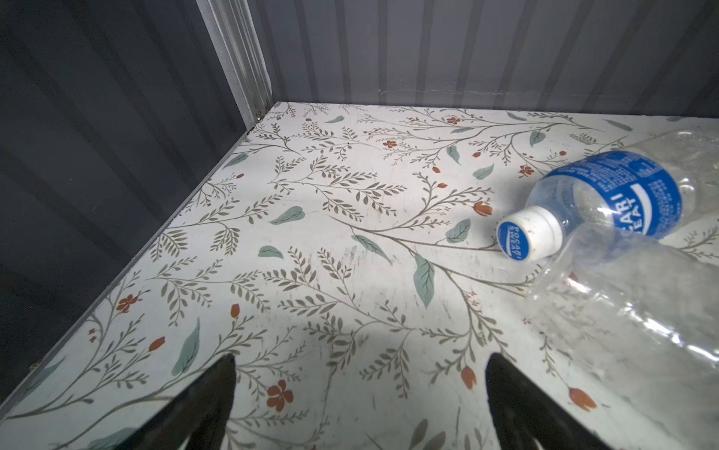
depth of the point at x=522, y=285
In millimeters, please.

176

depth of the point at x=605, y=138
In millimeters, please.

275

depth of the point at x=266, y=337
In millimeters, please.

164

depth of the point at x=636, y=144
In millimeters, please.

259

